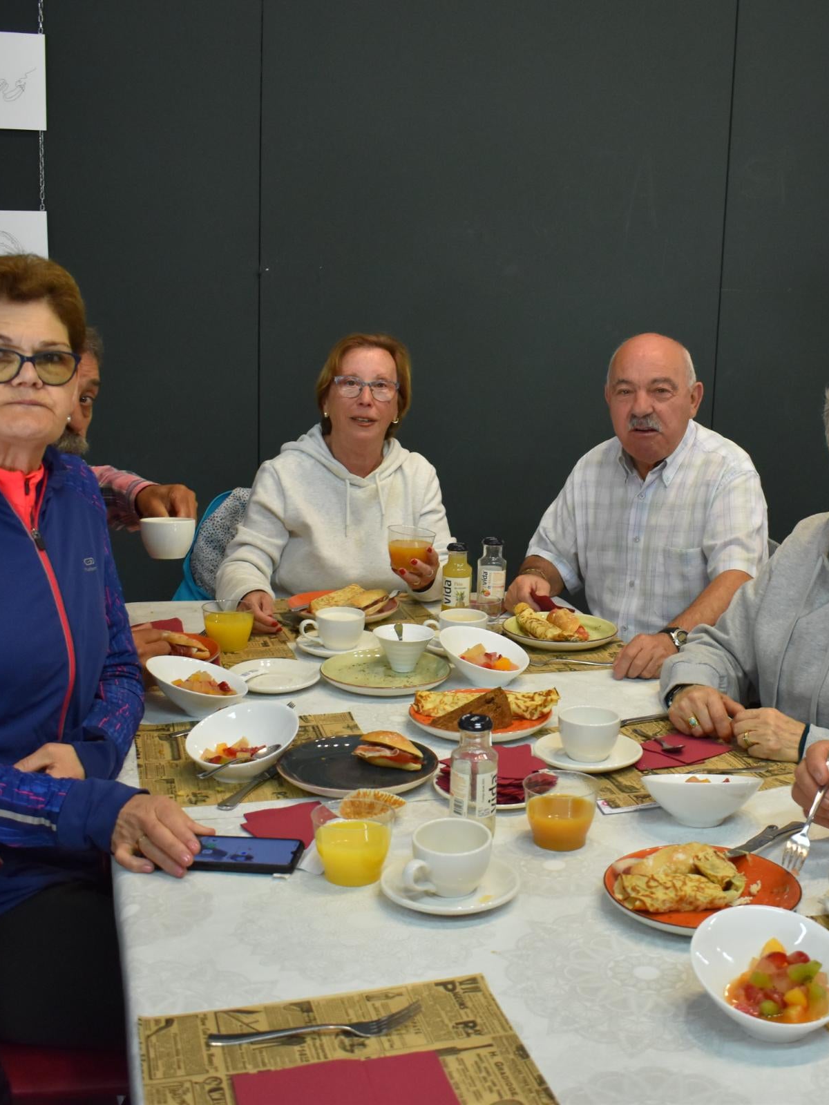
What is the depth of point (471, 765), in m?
1.541
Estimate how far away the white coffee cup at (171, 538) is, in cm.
245.5
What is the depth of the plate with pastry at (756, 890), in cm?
137.4
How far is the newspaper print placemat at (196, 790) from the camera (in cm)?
182.7
